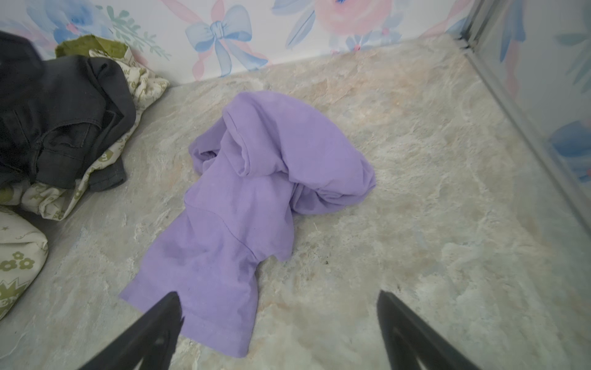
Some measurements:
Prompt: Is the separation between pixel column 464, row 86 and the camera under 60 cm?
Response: Yes

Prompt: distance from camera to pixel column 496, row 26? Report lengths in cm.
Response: 38.0 cm

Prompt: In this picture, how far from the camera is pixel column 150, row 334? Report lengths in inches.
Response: 2.8 in

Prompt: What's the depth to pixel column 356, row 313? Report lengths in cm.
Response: 22.1 cm

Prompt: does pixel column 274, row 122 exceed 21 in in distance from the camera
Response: No

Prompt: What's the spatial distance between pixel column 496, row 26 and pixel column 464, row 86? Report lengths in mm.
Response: 167 mm

